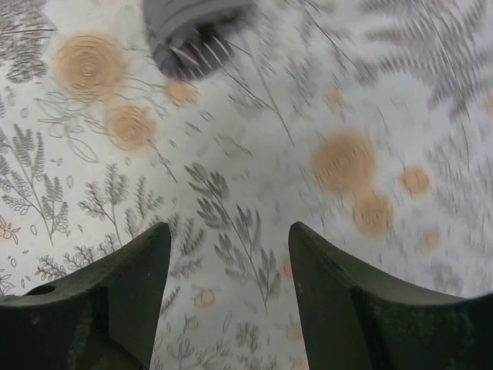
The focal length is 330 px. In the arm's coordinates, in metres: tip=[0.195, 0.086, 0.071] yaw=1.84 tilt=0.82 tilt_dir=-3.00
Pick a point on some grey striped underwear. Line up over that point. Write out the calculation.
Grey striped underwear: pixel (189, 25)
Spot straight below the gripper: (216, 210)
Gap right in the picture ≈ -0.016 m
Gap up in the picture ≈ 0.116 m
Picture right, in the arm's axes = (cos(yaw), sin(yaw)) = (cos(1.84), sin(1.84)) = (-0.266, 0.964)
Picture up, in the arm's axes = (-sin(yaw), cos(yaw)) = (-0.964, -0.266)
Move = gap right * picture right + gap up * picture up = -0.016 * (-0.266, 0.964) + 0.116 * (-0.964, -0.266) = (-0.108, -0.046) m
Goal = tip + move = (0.195, 0.086) + (-0.108, -0.046) = (0.087, 0.040) m
Distance to move = sqrt((-0.108)^2 + (-0.046)^2) = 0.117 m
Lined up before moving (within 0.02 m)? 0.117 >= 0.02, so no
